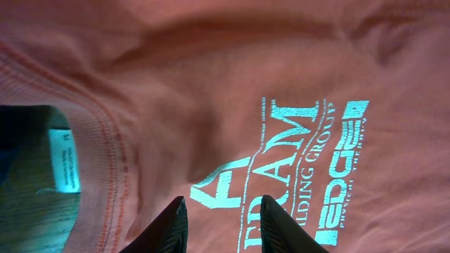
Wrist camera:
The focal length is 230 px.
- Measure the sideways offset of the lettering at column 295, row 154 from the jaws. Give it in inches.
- About 1.6 inches right, I think.
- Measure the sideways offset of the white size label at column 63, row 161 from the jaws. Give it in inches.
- About 3.1 inches left, I think.
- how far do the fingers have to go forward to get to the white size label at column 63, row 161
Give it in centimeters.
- Looks like 2.1 centimeters.
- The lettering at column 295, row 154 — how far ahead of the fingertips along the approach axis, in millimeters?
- About 37 millimeters along the axis.
